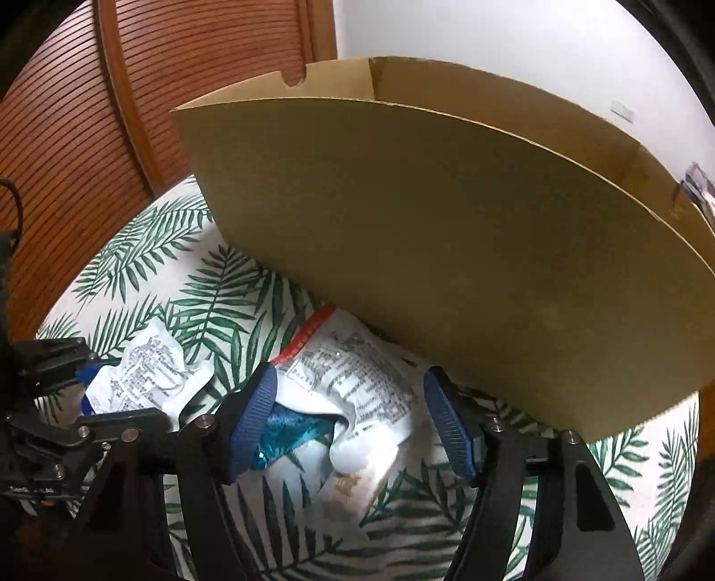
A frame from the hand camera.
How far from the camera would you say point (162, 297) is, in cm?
18.3 cm
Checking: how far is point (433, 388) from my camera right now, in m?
0.103 m
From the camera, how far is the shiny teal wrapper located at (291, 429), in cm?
12.1 cm
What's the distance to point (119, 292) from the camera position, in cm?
19.1 cm
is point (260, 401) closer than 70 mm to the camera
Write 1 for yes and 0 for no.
0
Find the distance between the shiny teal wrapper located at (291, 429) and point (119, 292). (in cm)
21.1 cm
